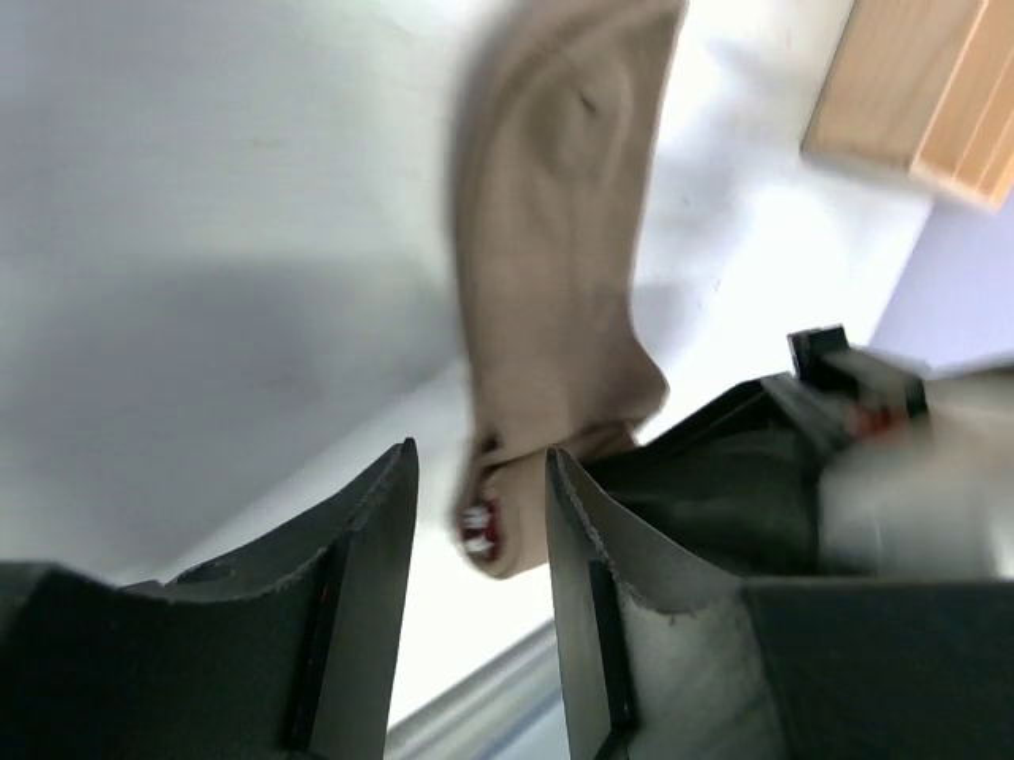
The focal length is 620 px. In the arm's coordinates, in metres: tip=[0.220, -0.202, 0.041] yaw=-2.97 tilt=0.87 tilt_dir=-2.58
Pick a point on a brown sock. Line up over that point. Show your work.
Brown sock: pixel (561, 146)
Going straight down, the gripper lands at: (387, 399)
Offset right in the picture ≈ 0.063 m
Offset up in the picture ≈ 0.058 m
Picture right, in the arm's axes = (cos(yaw), sin(yaw)) = (cos(-2.97), sin(-2.97)) = (-0.985, -0.171)
Picture up, in the arm's axes = (-sin(yaw), cos(yaw)) = (0.171, -0.985)
Move = offset right * picture right + offset up * picture up = 0.063 * (-0.985, -0.171) + 0.058 * (0.171, -0.985) = (-0.052, -0.068) m
Goal = tip + move = (0.220, -0.202) + (-0.052, -0.068) = (0.168, -0.270) m
Distance to move = sqrt((-0.052)^2 + (-0.068)^2) = 0.086 m
Lined up before the move (within 0.02 m)? 0.086 >= 0.02, so no
